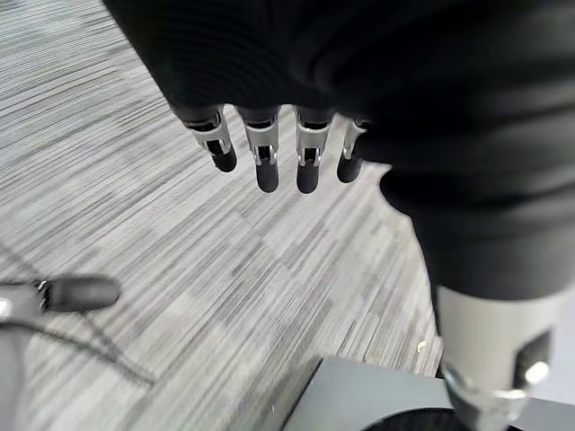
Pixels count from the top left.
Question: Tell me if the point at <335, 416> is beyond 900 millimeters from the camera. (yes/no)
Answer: no

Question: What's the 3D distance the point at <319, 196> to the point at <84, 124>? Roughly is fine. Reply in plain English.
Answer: Straight-line distance, the point at <319, 196> to the point at <84, 124>: 566 millimeters.

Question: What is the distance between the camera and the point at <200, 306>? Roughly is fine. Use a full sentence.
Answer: The z-distance from the camera to the point at <200, 306> is 577 millimeters.

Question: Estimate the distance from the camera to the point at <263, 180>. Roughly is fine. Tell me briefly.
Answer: The depth of the point at <263, 180> is 187 millimeters.

